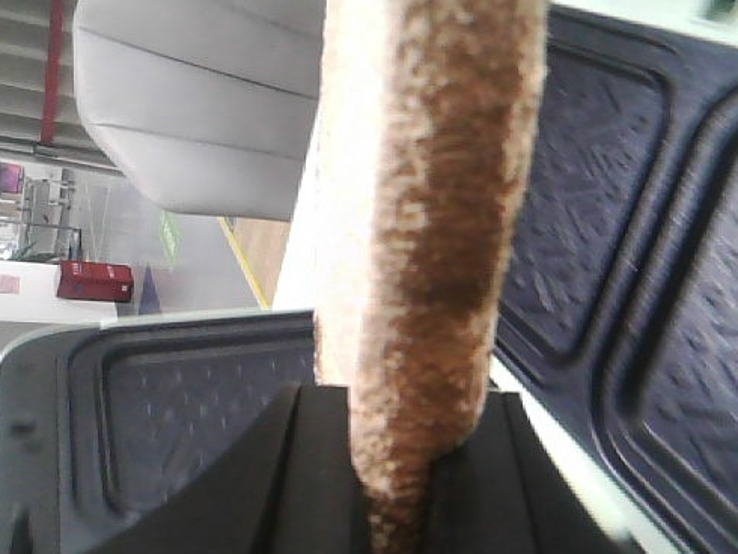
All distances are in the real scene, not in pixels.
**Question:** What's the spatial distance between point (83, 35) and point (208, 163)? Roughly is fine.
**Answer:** Around 0.30 m, point to point.

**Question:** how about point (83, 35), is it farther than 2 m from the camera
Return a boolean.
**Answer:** False

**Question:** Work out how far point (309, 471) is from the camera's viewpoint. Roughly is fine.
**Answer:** About 0.09 m.

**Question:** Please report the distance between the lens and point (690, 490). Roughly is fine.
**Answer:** About 0.22 m from the camera.

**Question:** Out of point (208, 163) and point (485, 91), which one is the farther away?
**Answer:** That would be point (208, 163).

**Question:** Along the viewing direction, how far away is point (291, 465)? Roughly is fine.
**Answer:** The depth is 0.09 m.

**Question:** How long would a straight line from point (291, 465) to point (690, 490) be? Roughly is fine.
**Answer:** My estimate is 0.17 m.

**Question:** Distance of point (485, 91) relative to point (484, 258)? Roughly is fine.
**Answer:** That's roughly 0.02 m.

